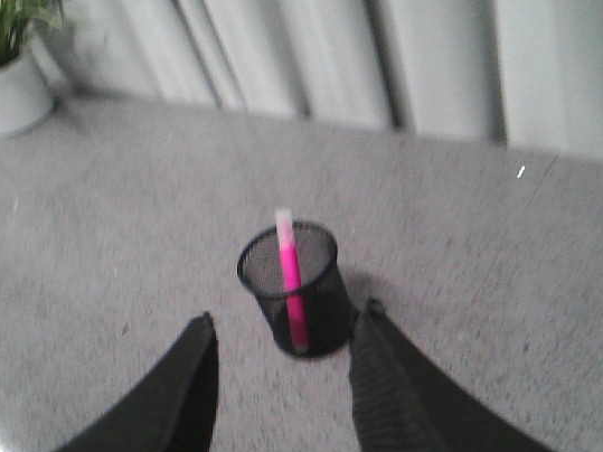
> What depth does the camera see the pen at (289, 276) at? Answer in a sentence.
It's about 0.475 m away.
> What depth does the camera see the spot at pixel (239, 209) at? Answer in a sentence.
It's about 0.696 m away.
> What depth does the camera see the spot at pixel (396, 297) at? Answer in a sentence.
It's about 0.523 m away.
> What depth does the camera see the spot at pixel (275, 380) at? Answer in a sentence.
It's about 0.491 m away.
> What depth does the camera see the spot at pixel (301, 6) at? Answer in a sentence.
It's about 0.704 m away.
